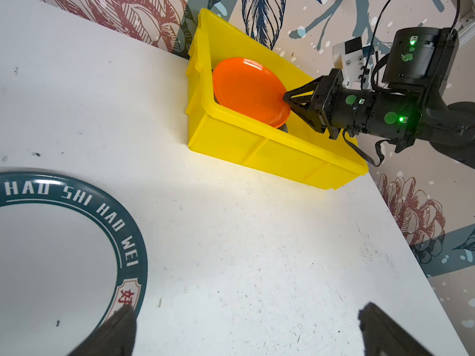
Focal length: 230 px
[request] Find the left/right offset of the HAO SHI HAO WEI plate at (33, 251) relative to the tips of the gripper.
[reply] 0.186m to the left
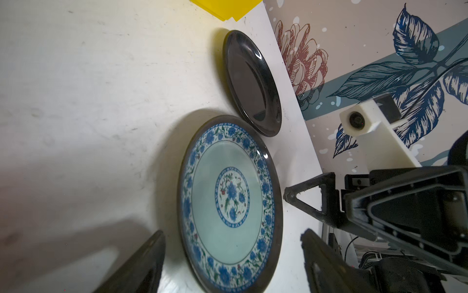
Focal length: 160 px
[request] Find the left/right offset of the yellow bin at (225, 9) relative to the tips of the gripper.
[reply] 0.010m to the left
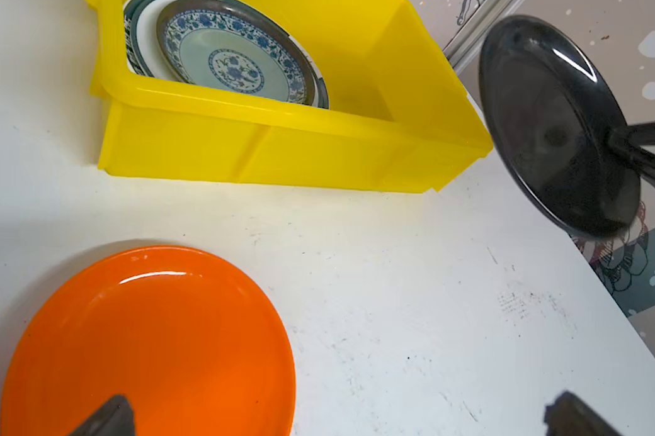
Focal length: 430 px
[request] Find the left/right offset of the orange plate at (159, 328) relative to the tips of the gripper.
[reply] 0.108m to the left
